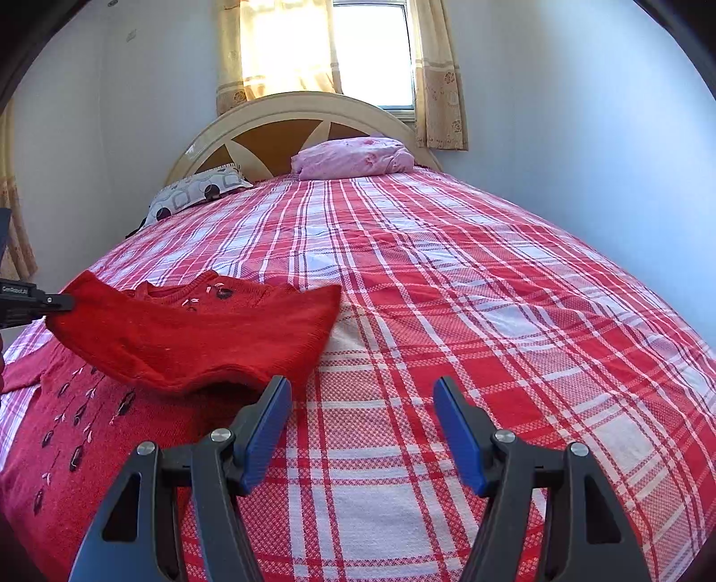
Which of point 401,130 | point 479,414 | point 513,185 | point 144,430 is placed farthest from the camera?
point 513,185

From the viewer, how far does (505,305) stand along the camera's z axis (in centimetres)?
26.4

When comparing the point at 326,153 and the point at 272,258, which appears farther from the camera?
the point at 326,153

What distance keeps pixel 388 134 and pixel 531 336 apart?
1613mm

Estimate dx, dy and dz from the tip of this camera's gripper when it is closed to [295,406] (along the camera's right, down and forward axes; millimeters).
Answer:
(-46, 31, 49)

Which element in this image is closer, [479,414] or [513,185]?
[479,414]

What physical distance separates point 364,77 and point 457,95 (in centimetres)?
60.3

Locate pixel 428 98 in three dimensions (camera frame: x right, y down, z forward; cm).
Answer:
(40.8, -126.3, 126.0)

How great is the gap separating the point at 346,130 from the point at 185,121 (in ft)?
3.676

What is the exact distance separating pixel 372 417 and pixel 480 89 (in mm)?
2053

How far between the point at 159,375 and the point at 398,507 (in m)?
0.204

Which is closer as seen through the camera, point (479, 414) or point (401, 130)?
point (479, 414)

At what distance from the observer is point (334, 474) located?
0.434ft

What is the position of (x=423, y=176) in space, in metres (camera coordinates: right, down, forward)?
(0.270, -0.563, 1.054)

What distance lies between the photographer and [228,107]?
1.236 meters

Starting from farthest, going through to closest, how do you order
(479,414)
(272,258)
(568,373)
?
(272,258), (568,373), (479,414)

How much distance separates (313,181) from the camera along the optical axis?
42.12 inches

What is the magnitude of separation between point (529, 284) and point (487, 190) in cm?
173.2

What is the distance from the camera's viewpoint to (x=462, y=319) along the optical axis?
255 millimetres

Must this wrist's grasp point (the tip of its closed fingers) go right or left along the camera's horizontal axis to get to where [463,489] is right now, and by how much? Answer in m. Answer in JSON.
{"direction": "right", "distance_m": 0.054}

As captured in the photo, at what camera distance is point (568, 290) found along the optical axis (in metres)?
0.279

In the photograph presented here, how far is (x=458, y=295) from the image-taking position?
0.289 meters

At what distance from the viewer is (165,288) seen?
0.356 metres

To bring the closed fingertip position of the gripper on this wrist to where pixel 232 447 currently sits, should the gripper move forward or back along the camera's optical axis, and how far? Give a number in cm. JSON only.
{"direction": "back", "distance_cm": 6.2}

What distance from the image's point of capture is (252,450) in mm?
68

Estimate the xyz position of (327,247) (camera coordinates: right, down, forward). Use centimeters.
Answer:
(-5.0, -9.4, 41.6)

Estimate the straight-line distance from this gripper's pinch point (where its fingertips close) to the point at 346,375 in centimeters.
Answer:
7.6
